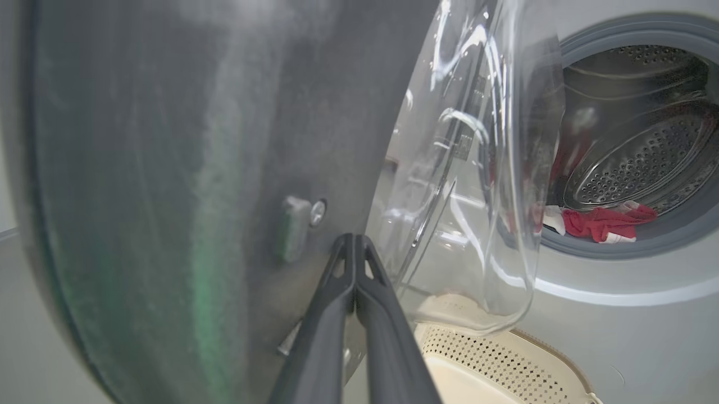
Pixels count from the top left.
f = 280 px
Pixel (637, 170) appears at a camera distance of 16.0 inches.
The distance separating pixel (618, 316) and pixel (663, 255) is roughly 4.8 inches.
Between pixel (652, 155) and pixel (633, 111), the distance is 2.9 inches.
